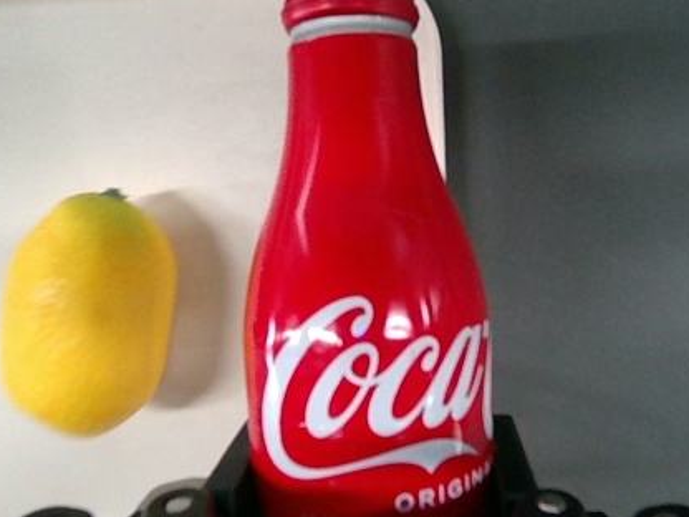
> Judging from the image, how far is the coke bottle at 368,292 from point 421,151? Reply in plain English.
Measured in 3D, the distance from the coke bottle at 368,292 to point 421,151 is 2.9 cm.
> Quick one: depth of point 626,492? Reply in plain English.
Point 626,492 has a depth from the camera of 24.0 cm.
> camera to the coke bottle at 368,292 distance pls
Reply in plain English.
The range from the camera to the coke bottle at 368,292 is 11.0 cm.
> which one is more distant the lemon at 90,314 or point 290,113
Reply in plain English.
Of the lemon at 90,314 and point 290,113, the one sitting further away is the lemon at 90,314.
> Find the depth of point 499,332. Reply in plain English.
The range from the camera to point 499,332 is 23.6 cm.
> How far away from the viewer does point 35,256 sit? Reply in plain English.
The camera is separated from point 35,256 by 20.6 cm.
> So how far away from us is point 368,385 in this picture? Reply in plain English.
The picture puts point 368,385 at a depth of 11.1 cm.
